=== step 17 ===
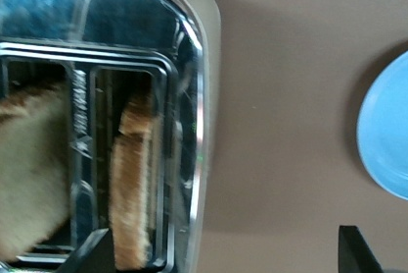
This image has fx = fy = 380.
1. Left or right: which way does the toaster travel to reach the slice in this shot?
Left.
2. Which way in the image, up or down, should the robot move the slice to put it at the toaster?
Up.
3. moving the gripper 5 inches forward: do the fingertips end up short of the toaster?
No.
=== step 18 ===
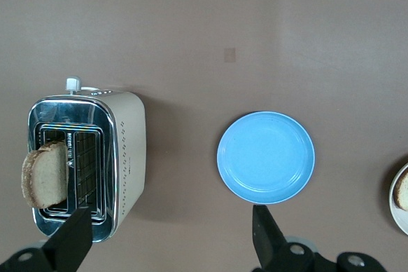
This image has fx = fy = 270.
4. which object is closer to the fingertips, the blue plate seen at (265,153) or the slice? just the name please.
The slice.
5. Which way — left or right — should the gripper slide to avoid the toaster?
Right.
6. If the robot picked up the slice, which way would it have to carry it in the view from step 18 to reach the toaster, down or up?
Up.
